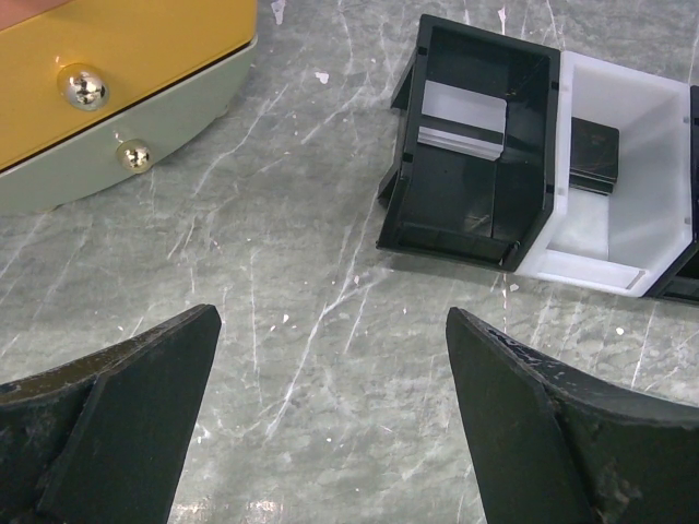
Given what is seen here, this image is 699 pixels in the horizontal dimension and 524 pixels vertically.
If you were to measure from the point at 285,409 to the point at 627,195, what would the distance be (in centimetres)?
36.8

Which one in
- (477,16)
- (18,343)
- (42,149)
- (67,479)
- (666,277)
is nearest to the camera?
(67,479)

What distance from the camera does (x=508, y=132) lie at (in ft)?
1.27

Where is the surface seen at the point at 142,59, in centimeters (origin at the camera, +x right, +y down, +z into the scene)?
(-11.5, -11.4, 23.6)

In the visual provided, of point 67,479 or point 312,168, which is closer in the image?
point 67,479

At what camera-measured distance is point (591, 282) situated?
0.36 m

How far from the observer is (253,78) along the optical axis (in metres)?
0.38

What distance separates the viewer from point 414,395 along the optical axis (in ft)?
1.17

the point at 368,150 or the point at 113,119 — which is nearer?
the point at 113,119

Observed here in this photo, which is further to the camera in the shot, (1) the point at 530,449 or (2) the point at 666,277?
(2) the point at 666,277

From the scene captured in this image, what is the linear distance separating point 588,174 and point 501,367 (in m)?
0.38

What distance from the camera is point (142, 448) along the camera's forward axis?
10.1 centimetres

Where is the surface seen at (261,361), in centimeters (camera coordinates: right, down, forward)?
(-6.9, 7.7, 34.1)

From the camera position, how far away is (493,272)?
1.268 feet

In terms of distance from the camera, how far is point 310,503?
1.075ft

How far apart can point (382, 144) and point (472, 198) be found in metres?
0.10

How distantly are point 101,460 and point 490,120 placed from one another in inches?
15.52

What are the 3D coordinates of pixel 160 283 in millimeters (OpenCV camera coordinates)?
(-150, 15, 338)

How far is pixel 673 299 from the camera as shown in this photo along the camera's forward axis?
0.38 metres

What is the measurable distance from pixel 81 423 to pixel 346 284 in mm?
289

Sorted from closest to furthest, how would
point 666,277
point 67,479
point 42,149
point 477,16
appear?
point 67,479, point 42,149, point 666,277, point 477,16

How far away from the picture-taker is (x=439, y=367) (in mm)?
363

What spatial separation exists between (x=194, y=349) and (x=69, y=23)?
6.71 inches
